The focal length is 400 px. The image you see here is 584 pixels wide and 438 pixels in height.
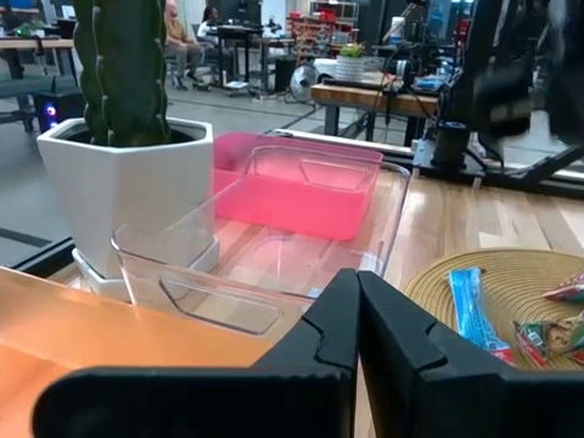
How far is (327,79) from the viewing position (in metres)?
1.477

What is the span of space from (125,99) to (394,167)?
0.520 meters

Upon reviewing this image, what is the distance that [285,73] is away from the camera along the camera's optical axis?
4528mm

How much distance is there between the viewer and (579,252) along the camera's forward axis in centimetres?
46.7

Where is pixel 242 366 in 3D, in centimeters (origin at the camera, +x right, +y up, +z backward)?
(-3.1, -9.3, -25.0)

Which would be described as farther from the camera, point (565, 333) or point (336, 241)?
point (336, 241)

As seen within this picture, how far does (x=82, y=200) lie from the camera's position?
12.88 inches

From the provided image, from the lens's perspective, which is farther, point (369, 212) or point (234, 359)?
point (369, 212)

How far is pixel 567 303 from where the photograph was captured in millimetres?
366

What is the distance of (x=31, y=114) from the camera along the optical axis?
11.570 ft

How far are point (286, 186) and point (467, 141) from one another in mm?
395

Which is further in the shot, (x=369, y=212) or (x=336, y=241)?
(x=369, y=212)

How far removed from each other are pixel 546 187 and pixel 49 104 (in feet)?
11.805

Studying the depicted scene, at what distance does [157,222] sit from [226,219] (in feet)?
0.589

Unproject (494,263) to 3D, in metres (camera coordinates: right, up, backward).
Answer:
(0.234, -0.051, -0.435)

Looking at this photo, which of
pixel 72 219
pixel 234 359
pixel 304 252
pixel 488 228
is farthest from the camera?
pixel 488 228

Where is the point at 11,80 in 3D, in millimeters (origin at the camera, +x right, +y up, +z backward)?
(-2004, 991, -3004)

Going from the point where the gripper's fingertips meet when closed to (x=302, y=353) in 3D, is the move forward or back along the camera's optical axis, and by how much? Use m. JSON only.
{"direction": "back", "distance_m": 0.047}

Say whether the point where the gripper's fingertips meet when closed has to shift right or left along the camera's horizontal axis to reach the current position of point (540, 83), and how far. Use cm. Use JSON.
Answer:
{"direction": "right", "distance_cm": 16.8}

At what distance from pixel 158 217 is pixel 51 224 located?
2290 mm

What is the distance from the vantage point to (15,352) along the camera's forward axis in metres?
0.309

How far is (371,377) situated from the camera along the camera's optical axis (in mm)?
83

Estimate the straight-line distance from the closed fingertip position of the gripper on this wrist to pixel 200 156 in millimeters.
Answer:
257

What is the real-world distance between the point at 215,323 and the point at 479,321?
0.718 ft

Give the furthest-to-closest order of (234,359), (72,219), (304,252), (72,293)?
(304,252) > (72,219) > (72,293) > (234,359)

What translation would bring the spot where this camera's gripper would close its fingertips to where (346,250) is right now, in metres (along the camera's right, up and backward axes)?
(0.044, -0.016, -0.349)

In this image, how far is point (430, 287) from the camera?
39.3 cm
